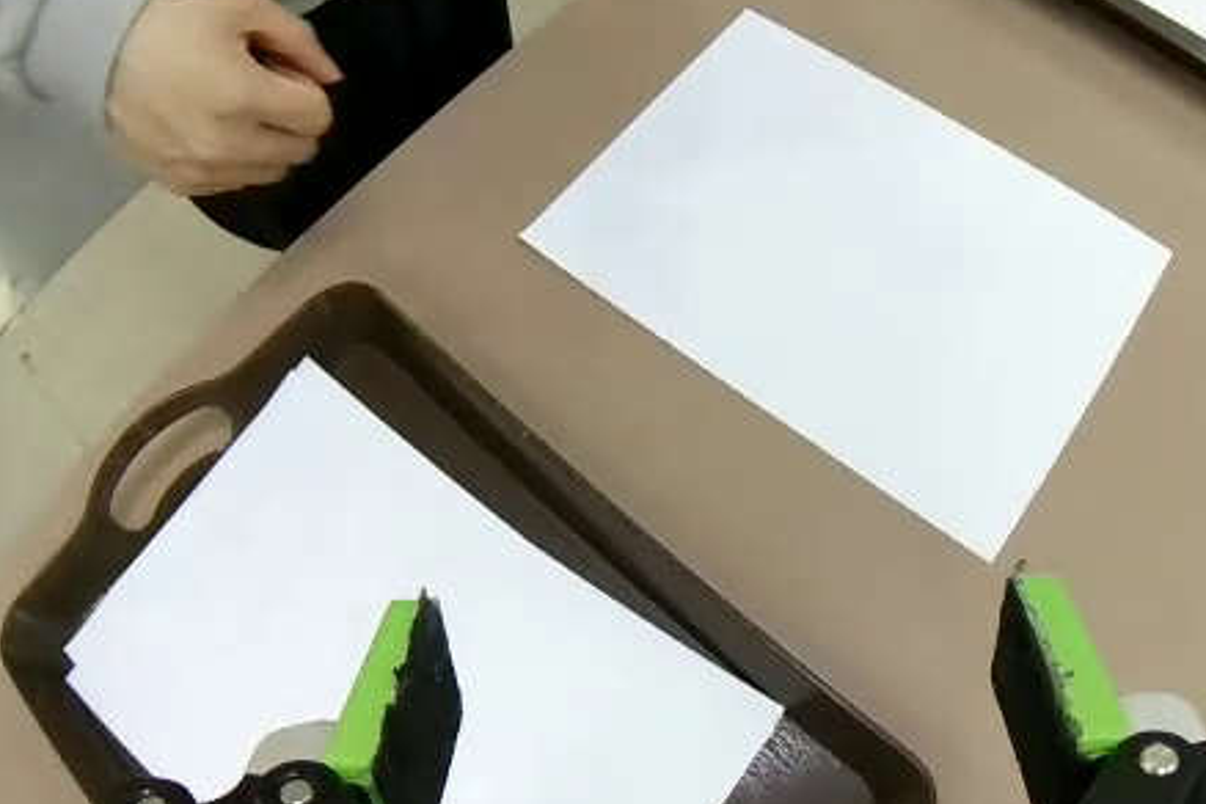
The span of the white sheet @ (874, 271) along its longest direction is 29.3cm.
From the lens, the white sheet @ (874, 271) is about 51.9cm away.
